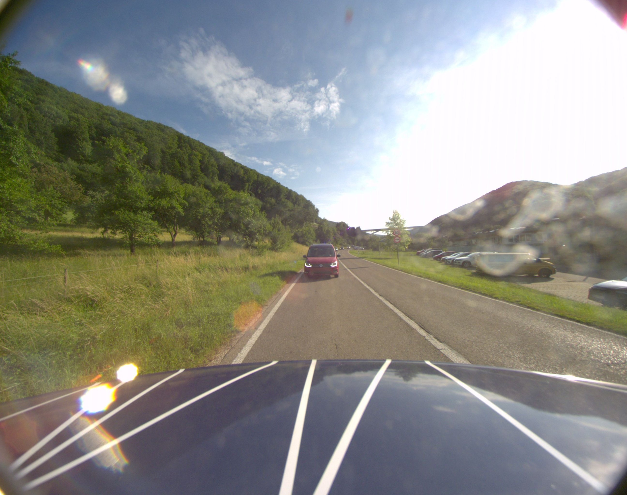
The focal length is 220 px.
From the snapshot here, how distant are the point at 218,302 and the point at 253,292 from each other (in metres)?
1.20

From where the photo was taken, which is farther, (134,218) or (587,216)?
(587,216)

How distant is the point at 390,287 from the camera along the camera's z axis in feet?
29.0

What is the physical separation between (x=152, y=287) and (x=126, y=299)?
129 centimetres

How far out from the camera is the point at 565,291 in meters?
12.6

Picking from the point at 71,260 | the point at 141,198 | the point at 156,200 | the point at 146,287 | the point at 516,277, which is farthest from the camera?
the point at 156,200

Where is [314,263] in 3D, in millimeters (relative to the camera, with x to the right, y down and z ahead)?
(2, 680, 10856)

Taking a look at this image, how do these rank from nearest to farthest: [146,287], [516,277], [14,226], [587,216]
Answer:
[146,287]
[14,226]
[516,277]
[587,216]

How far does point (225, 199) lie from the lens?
26.6 meters

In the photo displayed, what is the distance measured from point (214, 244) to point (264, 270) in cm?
1597

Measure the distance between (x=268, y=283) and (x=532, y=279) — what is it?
19998 millimetres

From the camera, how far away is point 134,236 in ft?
55.6

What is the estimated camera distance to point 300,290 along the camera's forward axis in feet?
28.9

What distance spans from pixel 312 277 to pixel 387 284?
172 inches

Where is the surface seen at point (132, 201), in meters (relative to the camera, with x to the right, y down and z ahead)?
(-13.46, -3.56, 16.28)

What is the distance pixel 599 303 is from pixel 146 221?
84.6 ft

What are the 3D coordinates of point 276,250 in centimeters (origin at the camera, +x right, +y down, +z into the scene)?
(-539, 0, 3114)

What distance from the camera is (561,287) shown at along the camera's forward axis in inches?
533

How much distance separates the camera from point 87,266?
40.3 ft

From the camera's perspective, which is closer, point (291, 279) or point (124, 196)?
point (291, 279)

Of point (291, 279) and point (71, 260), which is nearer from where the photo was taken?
point (291, 279)

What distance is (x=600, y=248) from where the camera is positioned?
20.2 meters

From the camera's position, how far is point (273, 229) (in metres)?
34.2
